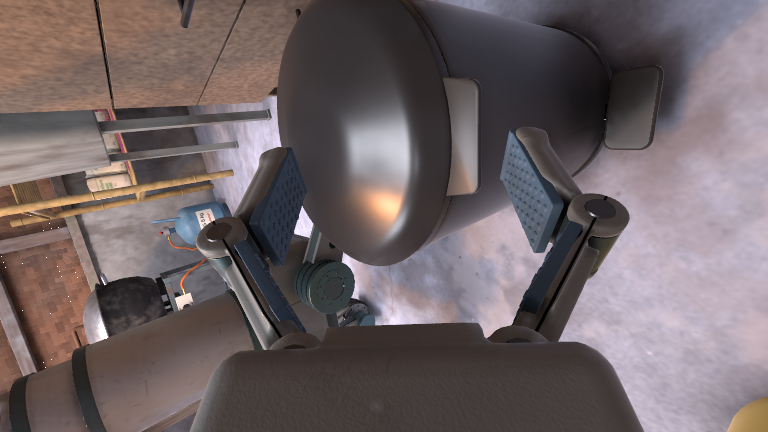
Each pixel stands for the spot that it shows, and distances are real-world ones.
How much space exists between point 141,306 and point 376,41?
1.921 metres

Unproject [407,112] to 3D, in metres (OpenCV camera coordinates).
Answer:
(0.015, -0.068, 0.207)

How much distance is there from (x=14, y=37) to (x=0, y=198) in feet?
6.603

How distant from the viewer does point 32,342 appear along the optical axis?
180.5cm

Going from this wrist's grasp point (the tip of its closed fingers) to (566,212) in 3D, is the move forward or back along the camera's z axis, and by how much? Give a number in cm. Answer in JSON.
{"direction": "back", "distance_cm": 3.4}

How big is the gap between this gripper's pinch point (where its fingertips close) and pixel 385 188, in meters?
0.102

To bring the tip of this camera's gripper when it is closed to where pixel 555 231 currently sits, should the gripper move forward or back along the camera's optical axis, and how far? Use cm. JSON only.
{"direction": "back", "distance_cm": 2.6}

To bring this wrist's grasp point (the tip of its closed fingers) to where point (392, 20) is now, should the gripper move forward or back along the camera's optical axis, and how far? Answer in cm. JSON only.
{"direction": "forward", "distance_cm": 7.3}

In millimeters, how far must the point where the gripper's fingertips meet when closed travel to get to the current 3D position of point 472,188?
87

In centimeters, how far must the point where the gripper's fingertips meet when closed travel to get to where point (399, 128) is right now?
8.7

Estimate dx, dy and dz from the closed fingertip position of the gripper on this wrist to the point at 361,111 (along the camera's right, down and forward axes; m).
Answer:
(-0.023, -0.054, 0.093)

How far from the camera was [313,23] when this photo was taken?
0.254 m

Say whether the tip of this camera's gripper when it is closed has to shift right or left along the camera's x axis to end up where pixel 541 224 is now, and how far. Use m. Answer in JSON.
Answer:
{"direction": "right", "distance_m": 0.044}

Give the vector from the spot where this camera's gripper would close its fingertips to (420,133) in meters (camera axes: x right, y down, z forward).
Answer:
(0.017, -0.033, 0.073)

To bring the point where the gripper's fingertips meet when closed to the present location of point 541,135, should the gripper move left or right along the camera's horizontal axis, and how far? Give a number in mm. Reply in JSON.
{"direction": "right", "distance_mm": 52}

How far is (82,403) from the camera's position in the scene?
0.431m

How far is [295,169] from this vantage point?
0.135 m

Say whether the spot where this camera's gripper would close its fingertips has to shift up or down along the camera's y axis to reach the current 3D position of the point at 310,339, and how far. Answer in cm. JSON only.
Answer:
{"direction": "down", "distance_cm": 4.9}

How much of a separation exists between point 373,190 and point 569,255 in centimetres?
17.5

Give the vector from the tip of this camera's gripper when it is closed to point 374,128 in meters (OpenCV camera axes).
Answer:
(-0.013, -0.041, 0.090)
